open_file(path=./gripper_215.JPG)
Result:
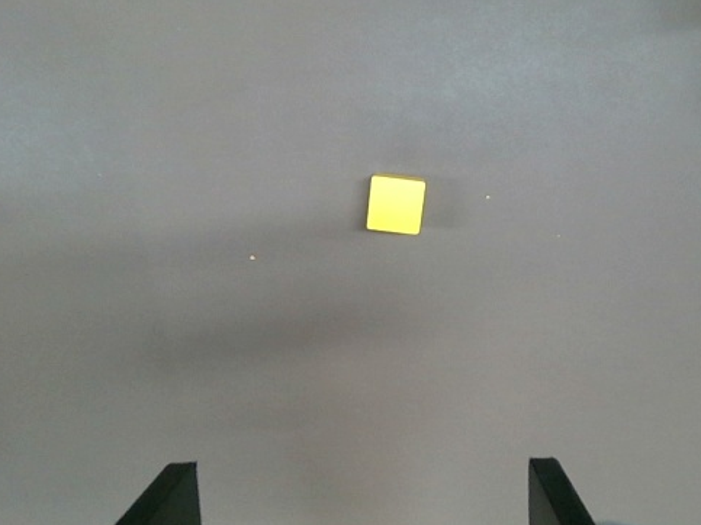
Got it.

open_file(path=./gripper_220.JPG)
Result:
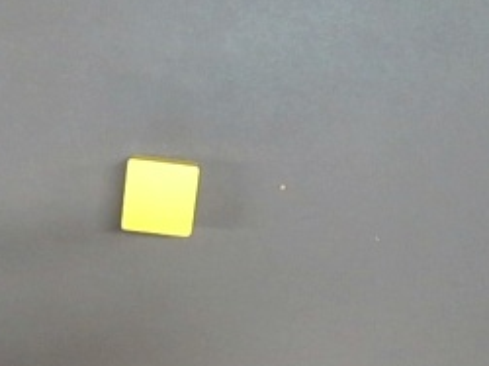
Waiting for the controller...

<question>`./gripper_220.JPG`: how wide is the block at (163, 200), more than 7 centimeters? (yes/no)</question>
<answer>No</answer>
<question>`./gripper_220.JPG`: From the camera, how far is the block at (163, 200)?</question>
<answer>~52.2 centimeters</answer>
